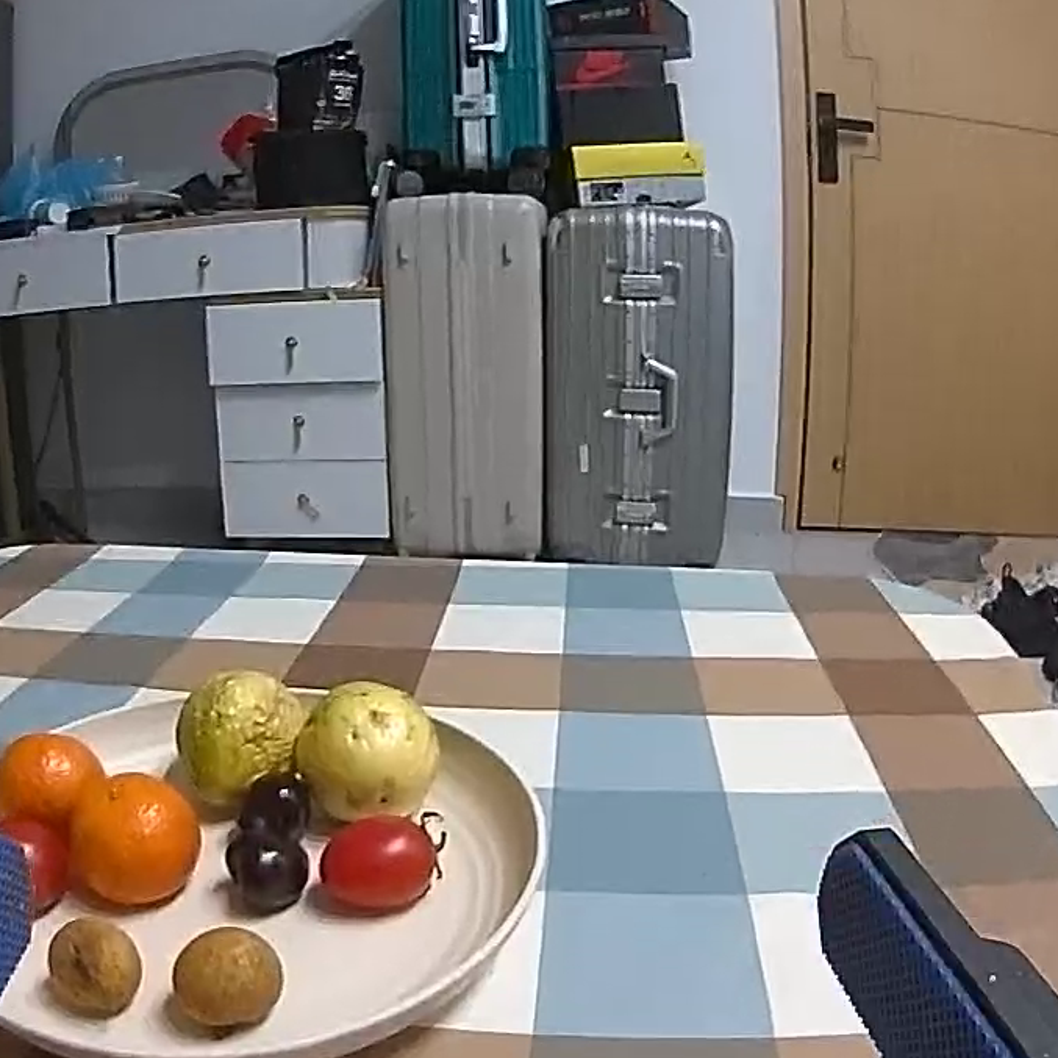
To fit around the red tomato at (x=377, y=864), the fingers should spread 3.4 centimeters.
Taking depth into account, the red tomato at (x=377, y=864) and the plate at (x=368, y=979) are 3.5 centimeters apart.
